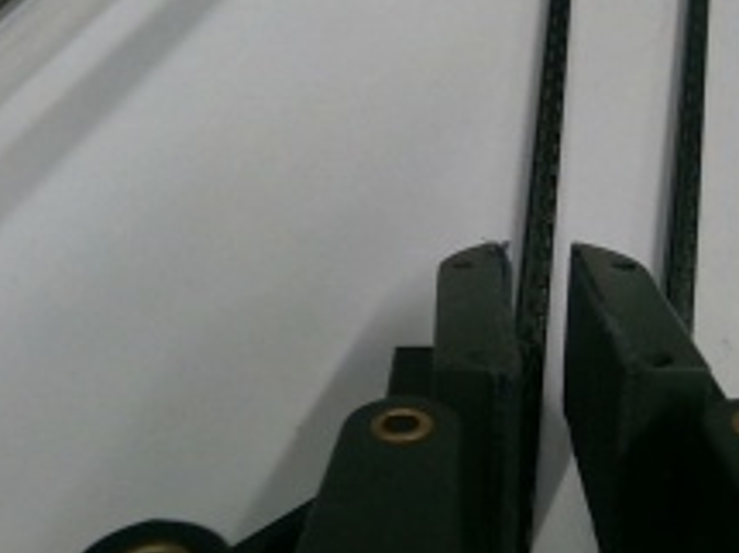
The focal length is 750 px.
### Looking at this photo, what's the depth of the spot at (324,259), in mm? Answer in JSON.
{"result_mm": 128}

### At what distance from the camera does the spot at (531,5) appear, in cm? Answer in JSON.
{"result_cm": 15.8}

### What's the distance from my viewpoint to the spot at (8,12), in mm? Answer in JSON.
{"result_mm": 152}

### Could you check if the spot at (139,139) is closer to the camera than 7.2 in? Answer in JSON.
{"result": true}

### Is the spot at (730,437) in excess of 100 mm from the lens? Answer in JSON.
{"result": false}

